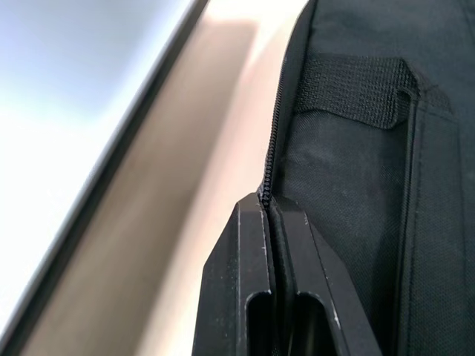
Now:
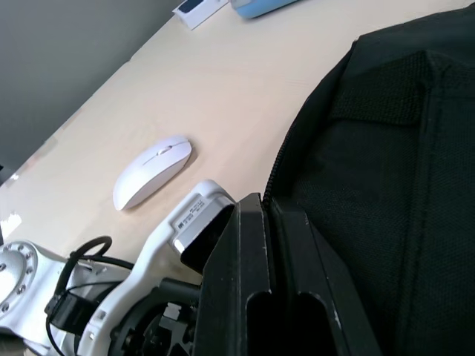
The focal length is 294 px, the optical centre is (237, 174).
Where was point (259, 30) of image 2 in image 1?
out of view
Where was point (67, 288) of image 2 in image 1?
out of view
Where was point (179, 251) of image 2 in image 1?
out of view
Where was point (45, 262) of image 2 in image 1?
out of view
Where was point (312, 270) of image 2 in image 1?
on the gripper
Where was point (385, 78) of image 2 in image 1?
moved
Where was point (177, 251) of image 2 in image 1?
out of view
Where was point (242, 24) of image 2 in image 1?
out of view
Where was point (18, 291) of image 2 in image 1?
out of view
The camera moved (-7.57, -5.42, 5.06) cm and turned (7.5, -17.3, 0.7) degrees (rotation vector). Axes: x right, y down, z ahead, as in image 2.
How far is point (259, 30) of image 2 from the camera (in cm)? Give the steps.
Same point in image 1: out of view, so can't triangulate
Estimated depth ≈ 41.6 cm
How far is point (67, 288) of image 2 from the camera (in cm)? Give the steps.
Same point in image 1: out of view, so can't triangulate
Estimated depth ≈ 17.6 cm
